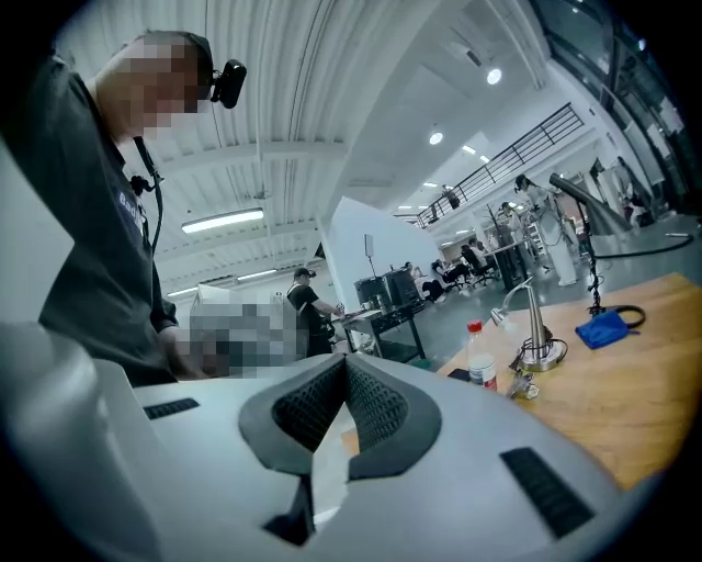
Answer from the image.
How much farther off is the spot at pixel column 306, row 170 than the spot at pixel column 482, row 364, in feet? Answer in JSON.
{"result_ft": 6}
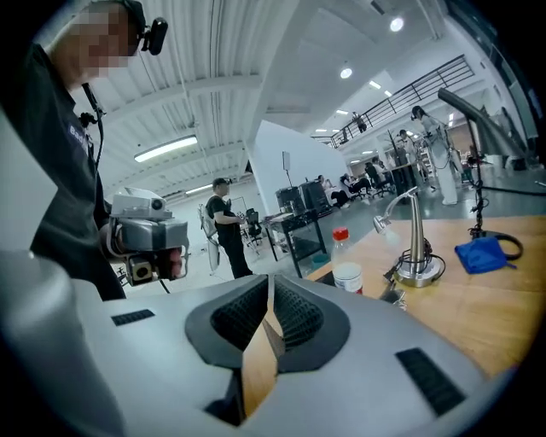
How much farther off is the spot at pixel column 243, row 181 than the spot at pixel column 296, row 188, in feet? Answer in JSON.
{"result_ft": 5}
